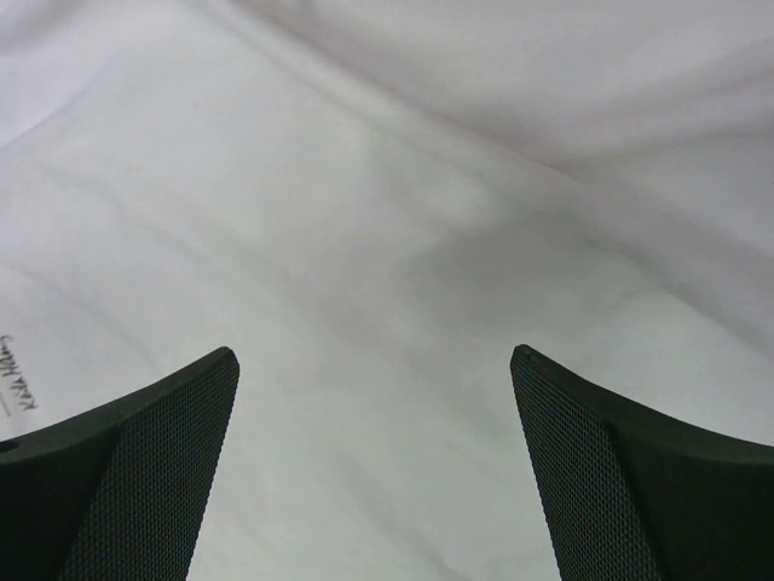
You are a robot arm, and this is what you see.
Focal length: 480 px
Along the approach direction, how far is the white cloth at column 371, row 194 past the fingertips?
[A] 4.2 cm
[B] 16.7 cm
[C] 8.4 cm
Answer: [C]
